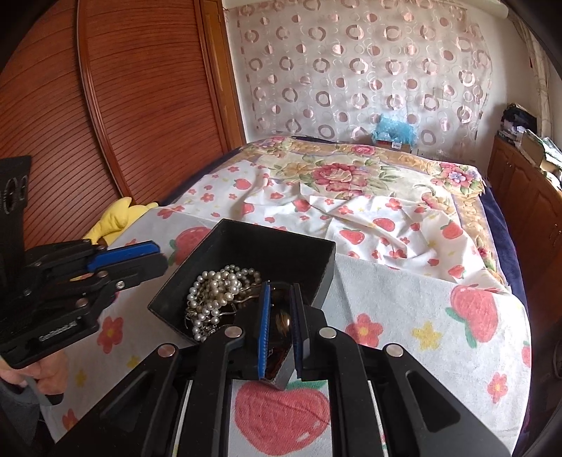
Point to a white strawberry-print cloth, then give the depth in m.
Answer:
(404, 309), 0.183 m

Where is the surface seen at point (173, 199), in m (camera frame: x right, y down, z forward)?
(-0.472, -0.166, 0.867)

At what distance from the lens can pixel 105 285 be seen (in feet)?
0.307

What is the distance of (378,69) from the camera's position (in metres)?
1.224

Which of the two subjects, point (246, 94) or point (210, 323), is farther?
point (246, 94)

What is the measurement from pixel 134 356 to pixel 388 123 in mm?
2047

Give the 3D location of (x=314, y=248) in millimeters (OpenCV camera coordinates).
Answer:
(31, 10, 195)

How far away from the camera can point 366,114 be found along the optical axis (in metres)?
1.558

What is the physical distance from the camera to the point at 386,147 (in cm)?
145.1

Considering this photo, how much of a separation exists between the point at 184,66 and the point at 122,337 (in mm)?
1197

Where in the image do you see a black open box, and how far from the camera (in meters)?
(270, 243), 0.217 meters

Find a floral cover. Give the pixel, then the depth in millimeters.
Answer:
[351, 169], 1001 millimeters

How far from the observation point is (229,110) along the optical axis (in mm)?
1852

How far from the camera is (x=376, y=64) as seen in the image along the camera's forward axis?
1.201 meters

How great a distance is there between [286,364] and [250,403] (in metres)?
0.063

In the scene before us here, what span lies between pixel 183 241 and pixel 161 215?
0.120m

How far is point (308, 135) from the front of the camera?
75.73 inches

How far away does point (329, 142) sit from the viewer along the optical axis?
1.269 meters

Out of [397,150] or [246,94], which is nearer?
[397,150]

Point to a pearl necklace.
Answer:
(218,285)

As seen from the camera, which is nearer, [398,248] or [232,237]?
[232,237]
